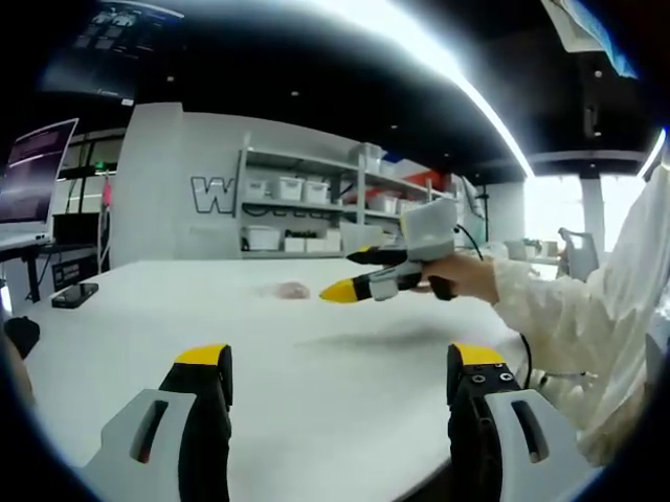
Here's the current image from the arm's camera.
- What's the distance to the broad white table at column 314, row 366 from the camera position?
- 0.7 feet.
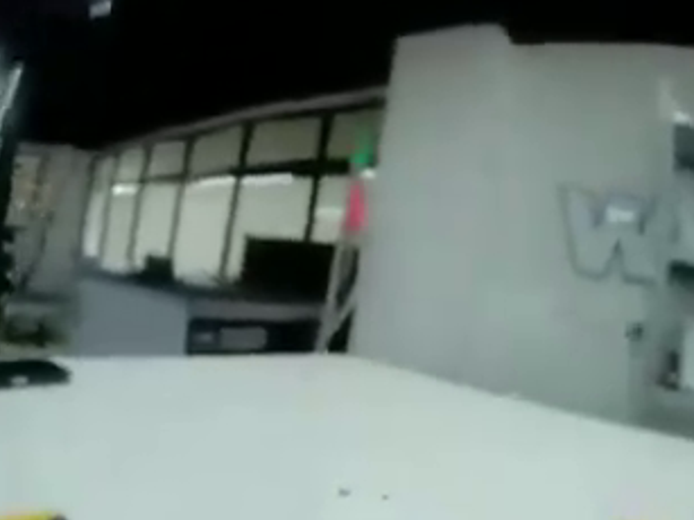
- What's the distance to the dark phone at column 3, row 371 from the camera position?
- 1.5 feet.
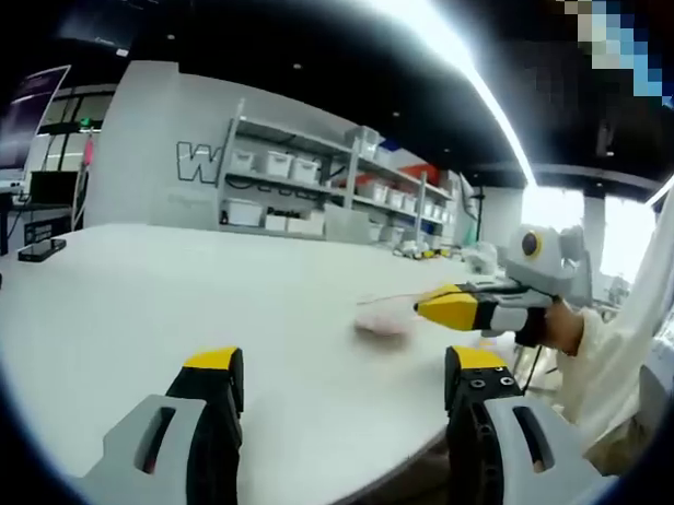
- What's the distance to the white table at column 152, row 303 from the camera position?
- 0.7 feet.
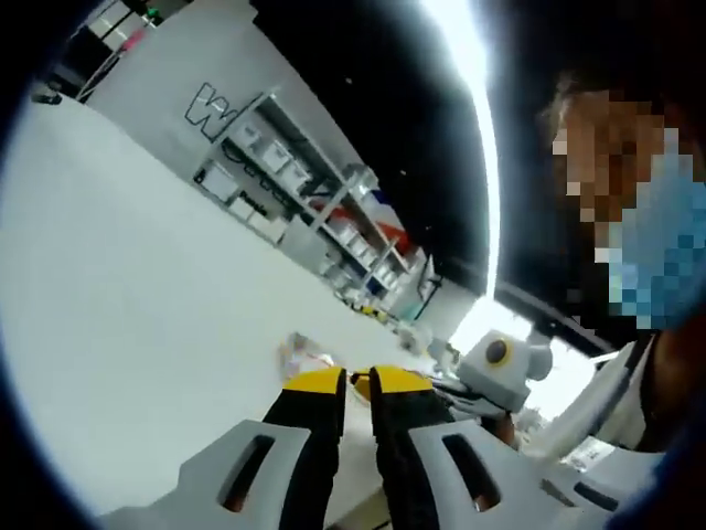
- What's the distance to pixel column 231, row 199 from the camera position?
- 7.4 feet.
